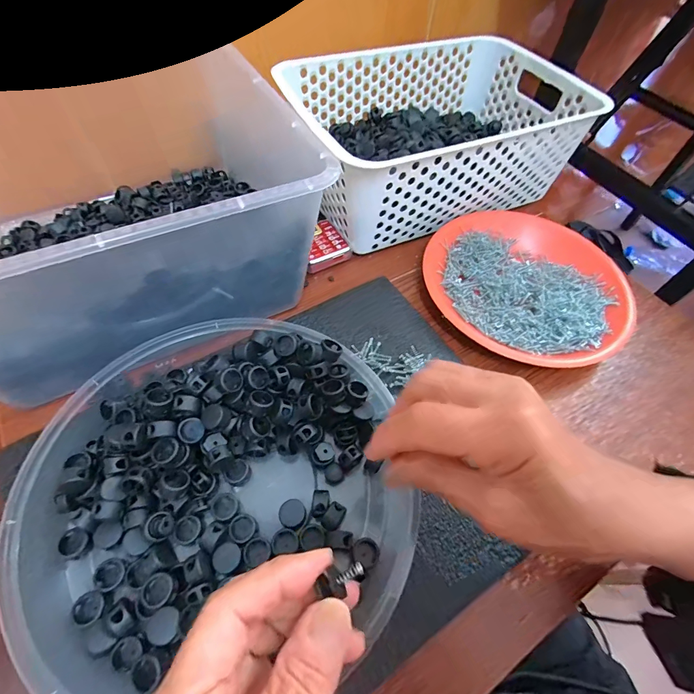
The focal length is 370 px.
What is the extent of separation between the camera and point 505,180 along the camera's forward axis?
1.272 feet

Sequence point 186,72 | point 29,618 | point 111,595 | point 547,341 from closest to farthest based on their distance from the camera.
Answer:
point 29,618 → point 111,595 → point 547,341 → point 186,72

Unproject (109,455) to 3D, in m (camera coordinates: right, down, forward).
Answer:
(-0.150, 0.069, 0.234)

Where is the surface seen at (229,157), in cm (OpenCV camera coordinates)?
(-14.0, -22.7, 44.4)

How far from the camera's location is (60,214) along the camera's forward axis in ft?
1.291

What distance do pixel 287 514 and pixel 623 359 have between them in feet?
1.115

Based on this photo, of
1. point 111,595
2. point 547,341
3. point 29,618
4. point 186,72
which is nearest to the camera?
point 29,618

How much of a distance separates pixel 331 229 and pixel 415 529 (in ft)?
0.957

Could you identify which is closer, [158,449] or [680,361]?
[158,449]

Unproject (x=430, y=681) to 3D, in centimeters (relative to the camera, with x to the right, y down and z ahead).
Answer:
(5.6, 22.6, 25.0)

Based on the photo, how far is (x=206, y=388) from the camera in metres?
0.250

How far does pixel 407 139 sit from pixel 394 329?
0.201m

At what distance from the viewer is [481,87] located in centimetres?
48.6

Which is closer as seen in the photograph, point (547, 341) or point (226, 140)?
point (547, 341)

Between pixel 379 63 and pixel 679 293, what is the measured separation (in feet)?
1.743

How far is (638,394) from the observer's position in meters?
0.335

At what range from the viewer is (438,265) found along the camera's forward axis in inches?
14.64

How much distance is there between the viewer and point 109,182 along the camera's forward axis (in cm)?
44.5

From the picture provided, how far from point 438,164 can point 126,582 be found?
38.2 cm

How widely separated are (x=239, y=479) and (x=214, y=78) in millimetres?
411

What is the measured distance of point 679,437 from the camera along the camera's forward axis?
0.311 meters

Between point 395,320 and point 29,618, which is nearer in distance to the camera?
point 29,618

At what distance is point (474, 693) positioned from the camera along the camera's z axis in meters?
0.250
